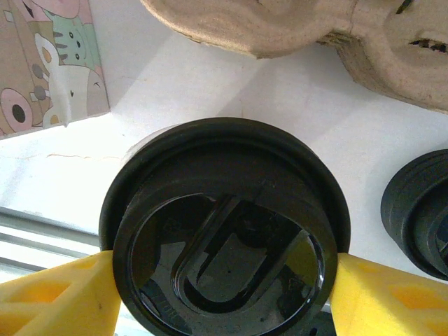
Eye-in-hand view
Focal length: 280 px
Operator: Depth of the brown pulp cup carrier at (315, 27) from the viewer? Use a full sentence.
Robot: Looking through the camera, the brown pulp cup carrier at (315, 27) is about 12 centimetres away.
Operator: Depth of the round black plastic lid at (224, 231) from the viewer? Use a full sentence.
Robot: Looking through the camera, the round black plastic lid at (224, 231) is about 8 centimetres away.
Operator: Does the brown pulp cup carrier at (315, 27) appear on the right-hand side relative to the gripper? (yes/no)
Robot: Yes
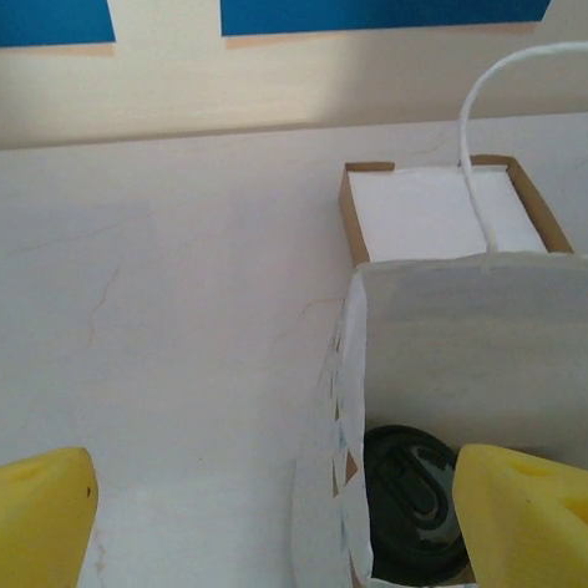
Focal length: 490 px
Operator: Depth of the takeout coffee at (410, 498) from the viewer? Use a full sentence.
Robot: Looking through the camera, the takeout coffee at (410, 498) is about 28 centimetres away.
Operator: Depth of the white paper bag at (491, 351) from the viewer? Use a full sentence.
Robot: Looking through the camera, the white paper bag at (491, 351) is about 27 centimetres away.
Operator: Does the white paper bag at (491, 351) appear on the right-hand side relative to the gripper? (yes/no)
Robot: Yes
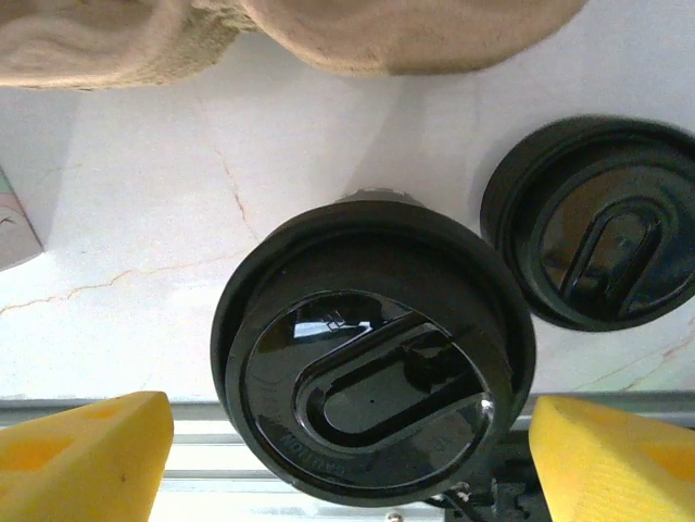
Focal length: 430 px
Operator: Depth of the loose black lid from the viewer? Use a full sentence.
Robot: Looking through the camera, the loose black lid is about 16 centimetres away.
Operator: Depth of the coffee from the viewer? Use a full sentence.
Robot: Looking through the camera, the coffee is about 10 centimetres away.
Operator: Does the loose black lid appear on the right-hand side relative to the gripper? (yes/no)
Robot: Yes
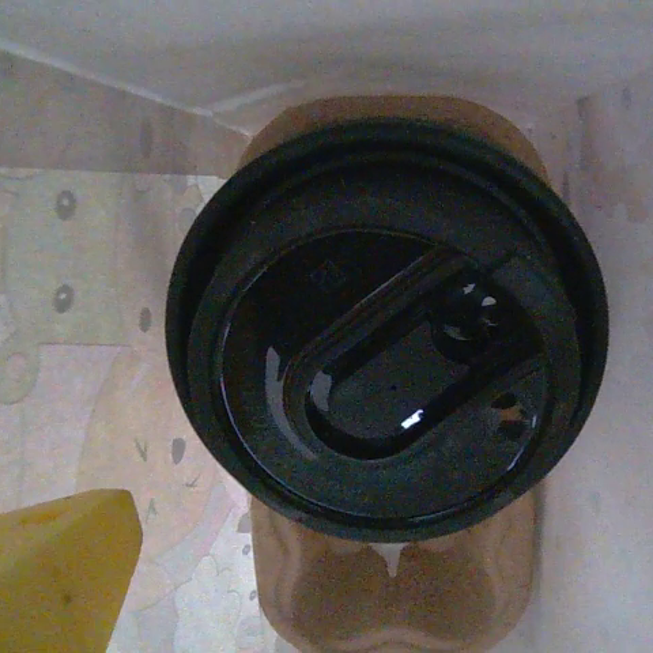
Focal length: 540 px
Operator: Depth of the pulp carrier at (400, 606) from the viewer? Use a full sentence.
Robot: Looking through the camera, the pulp carrier at (400, 606) is about 23 centimetres away.
